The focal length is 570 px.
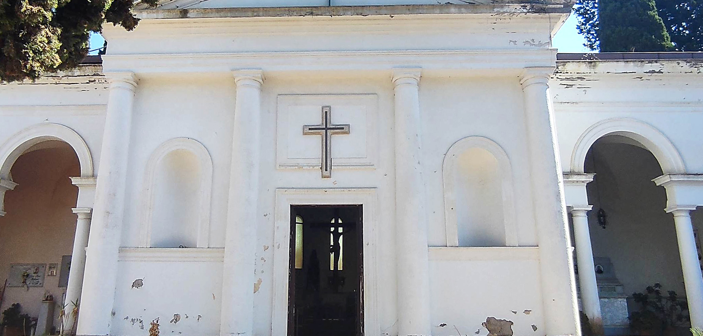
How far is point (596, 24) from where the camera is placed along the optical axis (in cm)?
2328

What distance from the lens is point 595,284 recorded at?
1092 cm

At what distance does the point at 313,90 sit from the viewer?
981 centimetres

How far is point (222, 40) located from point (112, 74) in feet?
6.31

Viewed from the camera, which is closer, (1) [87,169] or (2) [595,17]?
(1) [87,169]

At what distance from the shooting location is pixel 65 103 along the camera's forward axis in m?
11.6

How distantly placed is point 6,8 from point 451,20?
6560mm

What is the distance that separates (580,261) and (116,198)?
8.52 meters

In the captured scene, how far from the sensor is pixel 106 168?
9.05 m

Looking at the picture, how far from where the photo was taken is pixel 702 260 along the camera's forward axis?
12.7m

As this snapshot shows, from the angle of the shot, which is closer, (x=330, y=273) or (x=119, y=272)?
(x=119, y=272)

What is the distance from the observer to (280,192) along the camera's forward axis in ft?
30.5

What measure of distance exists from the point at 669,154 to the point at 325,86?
7065 millimetres

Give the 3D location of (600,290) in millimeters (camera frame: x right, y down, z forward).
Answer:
(5501, 2710, 12966)

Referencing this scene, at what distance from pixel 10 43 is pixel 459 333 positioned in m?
7.09

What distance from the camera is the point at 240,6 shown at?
32.1 feet

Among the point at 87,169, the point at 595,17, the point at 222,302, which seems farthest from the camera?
the point at 595,17

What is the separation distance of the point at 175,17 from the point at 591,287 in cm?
893

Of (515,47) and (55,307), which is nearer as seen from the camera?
(515,47)

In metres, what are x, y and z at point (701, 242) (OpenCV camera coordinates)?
(7.61, 1.61, 12.84)

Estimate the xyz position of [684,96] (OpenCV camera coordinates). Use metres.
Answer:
(6.76, -1.45, 11.96)

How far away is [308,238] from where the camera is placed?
463 inches

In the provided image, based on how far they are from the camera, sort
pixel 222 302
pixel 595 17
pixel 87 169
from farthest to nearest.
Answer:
pixel 595 17 → pixel 87 169 → pixel 222 302
